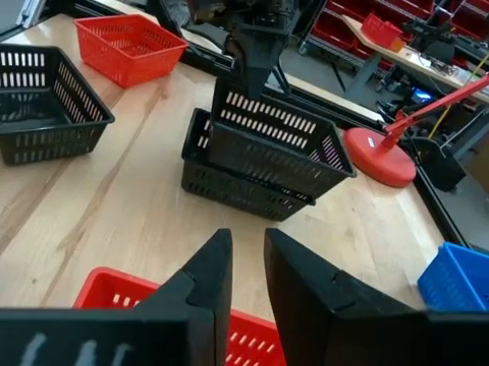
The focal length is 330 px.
Suppose a sheet of paper hides the photo's left half. Would most of the red basket @ <126, 60> be hidden?
=> Yes
Suppose you stand behind the camera facing the same way. Which shoulder, left or right, is the red basket @ <126, 60> closer to?
=> Left
